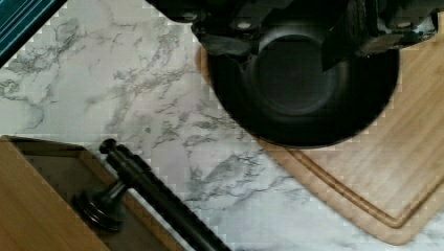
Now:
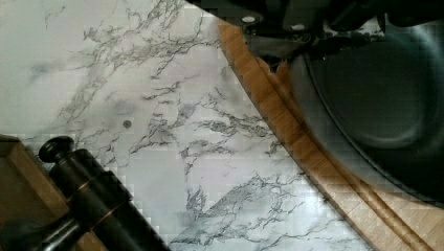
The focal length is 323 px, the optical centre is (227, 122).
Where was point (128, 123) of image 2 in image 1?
[148, 129]
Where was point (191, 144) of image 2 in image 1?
[189, 138]
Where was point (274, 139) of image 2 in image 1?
[242, 129]
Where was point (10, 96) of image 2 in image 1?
[74, 121]
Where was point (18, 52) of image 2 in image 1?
[75, 92]
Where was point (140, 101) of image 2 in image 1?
[154, 114]
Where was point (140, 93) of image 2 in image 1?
[154, 109]
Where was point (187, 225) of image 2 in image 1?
[193, 189]
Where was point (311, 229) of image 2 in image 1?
[272, 184]
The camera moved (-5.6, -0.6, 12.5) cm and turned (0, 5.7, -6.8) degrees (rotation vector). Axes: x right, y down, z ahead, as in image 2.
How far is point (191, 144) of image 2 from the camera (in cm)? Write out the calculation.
In image 1: (189, 138)
Lens distortion: small
Without the rotation = (189, 138) rotated by (0, -5.7, 6.8) degrees = (154, 132)
Disparity in x = 154 - 191 = -37 px
Pixels from centre = 154 - 227 = -73 px
Depth = (focal length * move right - pixels from centre * move ahead) / disparity = (323 * (-5.6) - (-73) * 12.5) / (-37) = (-1808.8 - (-912.5)) / (-37) = -896.3 / (-37) = 24.2 cm
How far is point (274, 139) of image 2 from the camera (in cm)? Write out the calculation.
In image 1: (242, 129)
Lens distortion: small
Without the rotation = (242, 129) rotated by (0, -5.7, 6.8) degrees = (209, 129)
Disparity in x = 209 - 274 = -65 px
Pixels from centre = 209 - 227 = -18 px
Depth = (focal length * move right - pixels from centre * move ahead) / disparity = (323 * (-5.6) - (-18) * 12.5) / (-65) = (-1808.8 - (-225)) / (-65) = -1583.8 / (-65) = 24.4 cm
